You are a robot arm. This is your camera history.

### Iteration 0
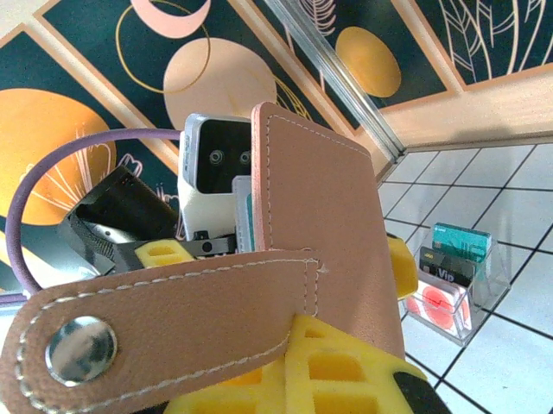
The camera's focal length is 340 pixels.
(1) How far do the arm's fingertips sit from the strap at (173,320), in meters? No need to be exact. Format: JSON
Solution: {"estimate_m": 0.04}

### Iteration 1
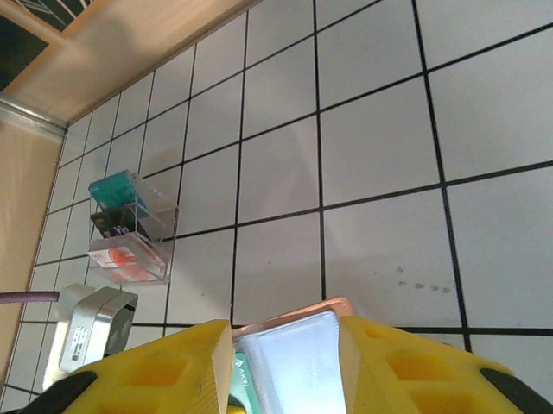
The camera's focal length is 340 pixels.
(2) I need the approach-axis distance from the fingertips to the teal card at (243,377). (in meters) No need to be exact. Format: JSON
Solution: {"estimate_m": 0.08}
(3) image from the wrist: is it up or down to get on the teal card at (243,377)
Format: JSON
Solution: {"estimate": "down"}

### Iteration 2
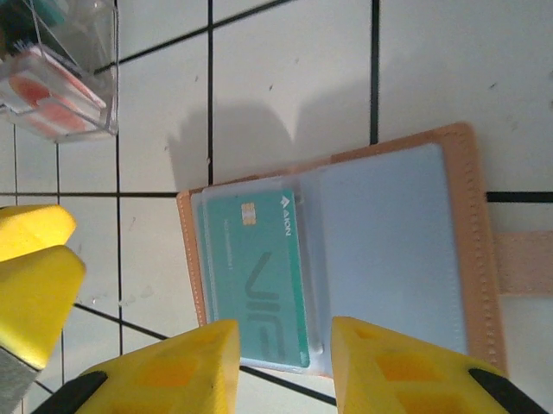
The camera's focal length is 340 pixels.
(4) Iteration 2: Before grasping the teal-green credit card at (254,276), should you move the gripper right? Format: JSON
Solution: {"estimate": false}
